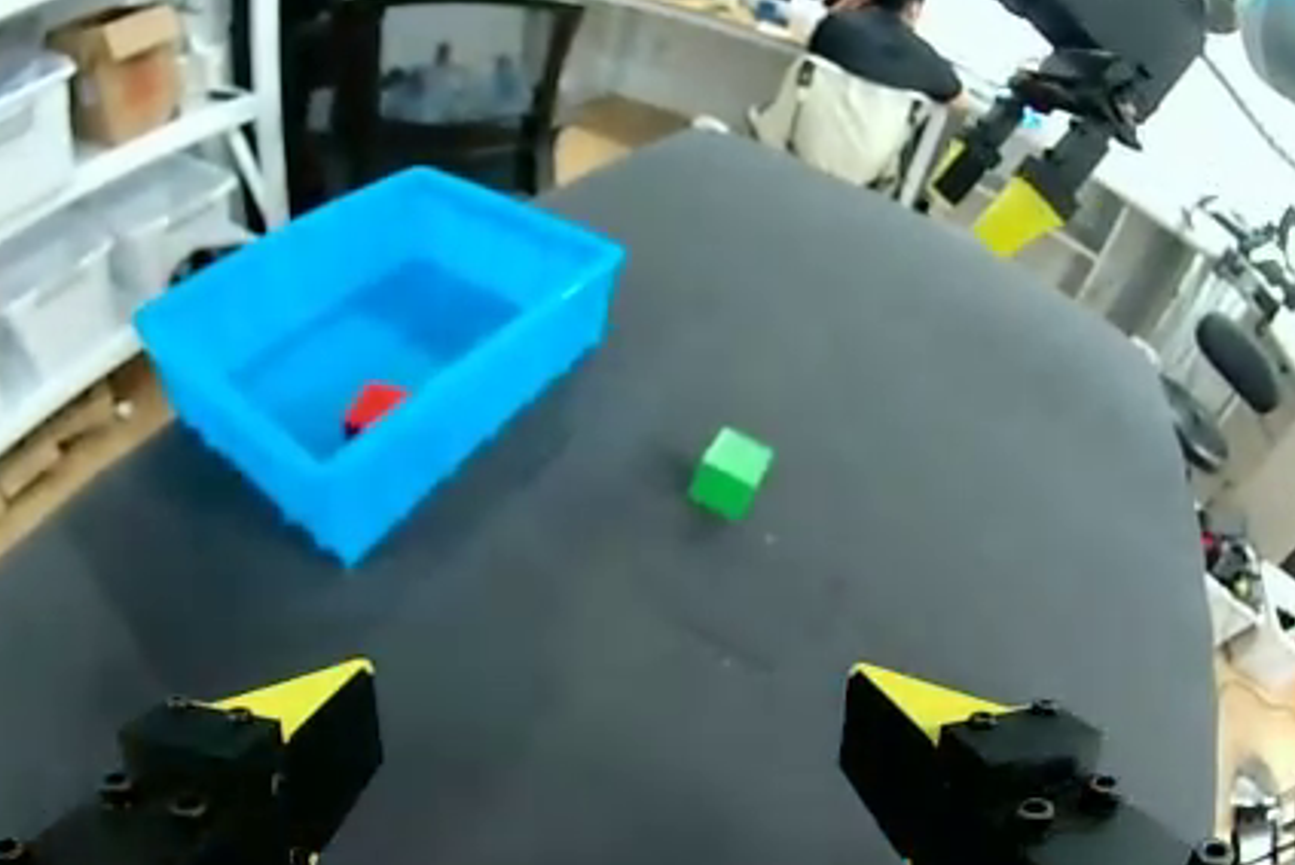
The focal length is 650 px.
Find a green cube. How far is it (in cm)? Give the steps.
Position in the image: (737, 466)
Edge pixels: (712, 512), (747, 437)
Apparent size = sqrt((747 - 712)^2 + (512 - 437)^2) = 83 px
Physical size ≈ 4.2 cm
Distance from the camera = focal length * physical size / apparent size = 650 * 4.2 / 83 = 32.9 cm
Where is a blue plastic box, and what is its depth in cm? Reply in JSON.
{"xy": [438, 285], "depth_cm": 42.2}
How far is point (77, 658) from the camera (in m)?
0.202
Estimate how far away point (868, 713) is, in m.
0.097
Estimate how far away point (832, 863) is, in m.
0.209
